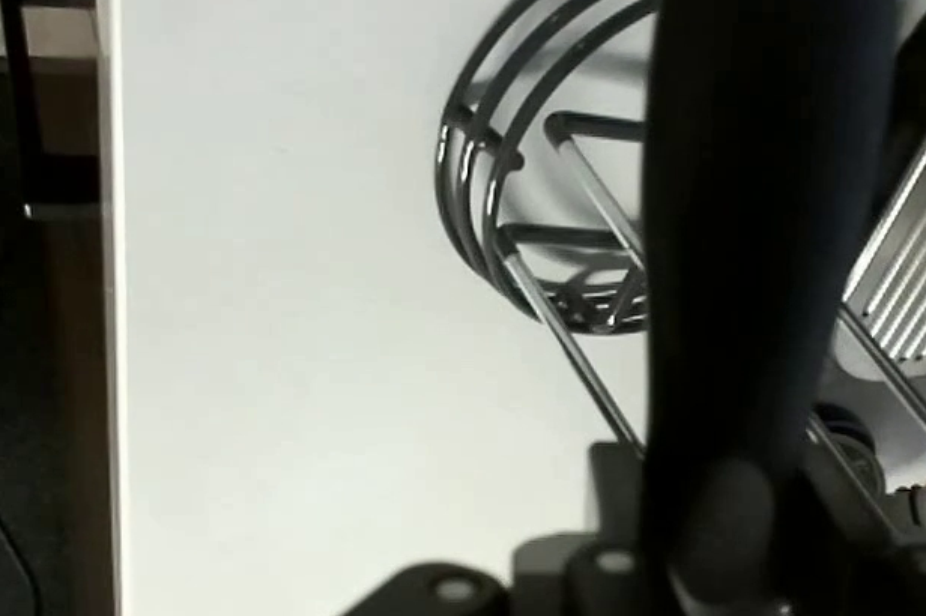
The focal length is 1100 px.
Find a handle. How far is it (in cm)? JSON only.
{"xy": [774, 47], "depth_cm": 13.3}
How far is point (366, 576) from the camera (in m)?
0.566
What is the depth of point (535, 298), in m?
0.410
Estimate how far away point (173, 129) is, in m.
0.344
